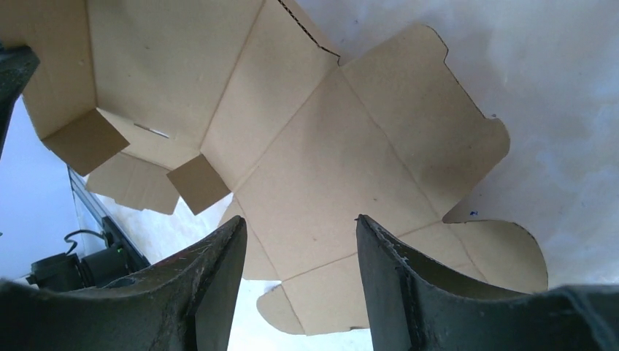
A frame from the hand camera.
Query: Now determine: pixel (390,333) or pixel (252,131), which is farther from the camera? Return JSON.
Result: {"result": "pixel (252,131)"}
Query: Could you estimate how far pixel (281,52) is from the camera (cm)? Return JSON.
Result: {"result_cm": 19.3}
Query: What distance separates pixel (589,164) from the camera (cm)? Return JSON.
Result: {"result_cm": 12.1}
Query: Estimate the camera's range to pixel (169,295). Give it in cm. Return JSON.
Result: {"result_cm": 6.5}
